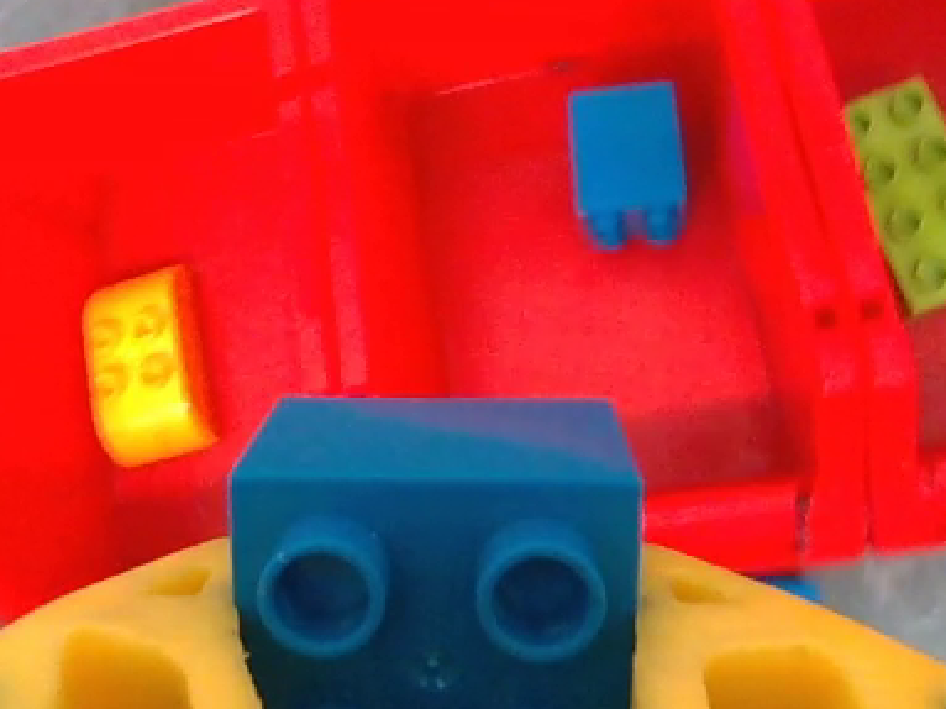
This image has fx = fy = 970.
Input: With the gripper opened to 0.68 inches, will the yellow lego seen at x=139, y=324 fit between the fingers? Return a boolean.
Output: False
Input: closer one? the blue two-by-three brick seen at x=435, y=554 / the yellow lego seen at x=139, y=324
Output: It looks like the blue two-by-three brick is nearer.
